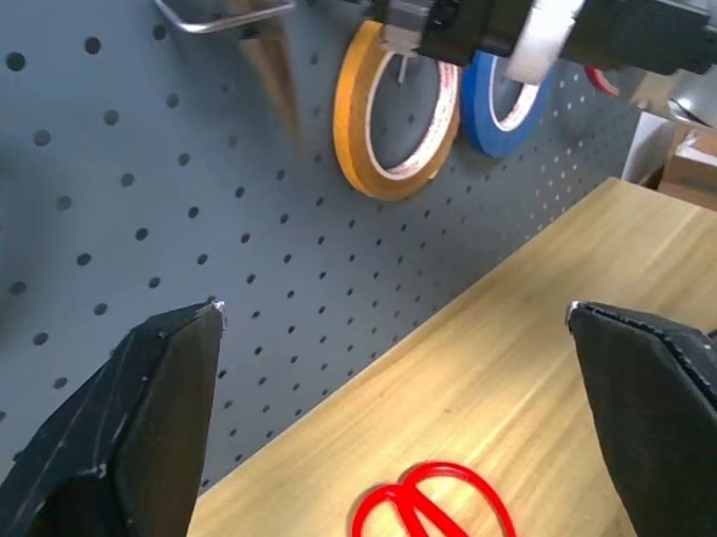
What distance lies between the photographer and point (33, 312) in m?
0.204

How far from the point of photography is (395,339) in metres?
0.423

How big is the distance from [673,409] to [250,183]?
0.680ft

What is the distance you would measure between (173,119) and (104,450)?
172 millimetres

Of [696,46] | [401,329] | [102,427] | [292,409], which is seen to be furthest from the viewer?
[401,329]

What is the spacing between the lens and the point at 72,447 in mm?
63

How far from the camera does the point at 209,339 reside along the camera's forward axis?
97 millimetres

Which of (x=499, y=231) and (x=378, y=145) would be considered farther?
(x=499, y=231)

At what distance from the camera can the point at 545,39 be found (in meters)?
0.139

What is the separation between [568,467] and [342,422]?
0.144 metres

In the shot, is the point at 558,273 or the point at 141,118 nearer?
the point at 141,118

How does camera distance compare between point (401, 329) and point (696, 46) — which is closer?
point (696, 46)

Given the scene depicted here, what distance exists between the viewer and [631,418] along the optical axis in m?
0.085

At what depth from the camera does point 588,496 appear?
33.8 centimetres

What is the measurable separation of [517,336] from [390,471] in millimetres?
156

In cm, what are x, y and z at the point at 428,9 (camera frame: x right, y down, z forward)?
(1.7, -6.3, 13.9)

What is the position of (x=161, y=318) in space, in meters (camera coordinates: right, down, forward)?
(-0.031, 0.008, 0.090)

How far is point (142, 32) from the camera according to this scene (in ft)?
0.620

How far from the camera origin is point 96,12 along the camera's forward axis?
17.6 cm

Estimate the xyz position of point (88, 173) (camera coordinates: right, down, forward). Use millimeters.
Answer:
(-94, -33, 197)

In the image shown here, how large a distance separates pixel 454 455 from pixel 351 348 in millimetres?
96

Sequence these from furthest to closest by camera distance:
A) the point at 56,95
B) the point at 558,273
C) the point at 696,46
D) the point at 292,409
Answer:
the point at 558,273
the point at 292,409
the point at 56,95
the point at 696,46

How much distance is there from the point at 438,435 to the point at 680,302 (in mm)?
262
